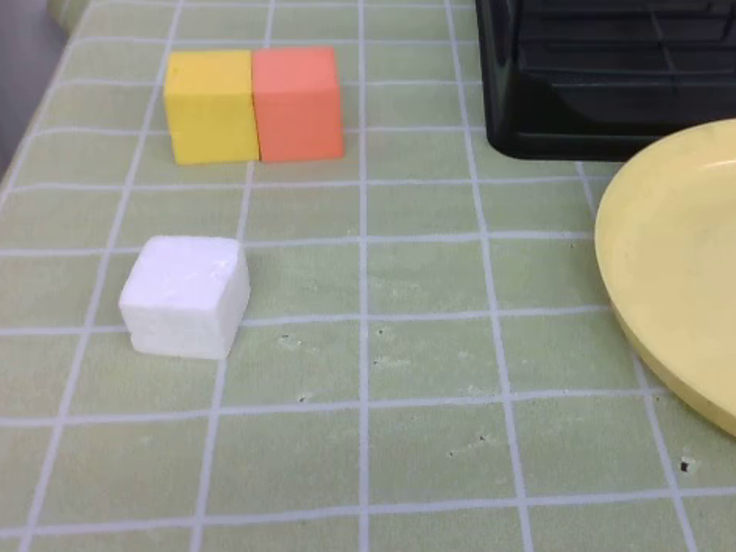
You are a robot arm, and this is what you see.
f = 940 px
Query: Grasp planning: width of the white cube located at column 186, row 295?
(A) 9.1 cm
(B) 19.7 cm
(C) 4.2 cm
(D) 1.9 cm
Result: C
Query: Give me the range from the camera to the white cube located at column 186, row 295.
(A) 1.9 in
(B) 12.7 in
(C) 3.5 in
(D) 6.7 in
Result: B
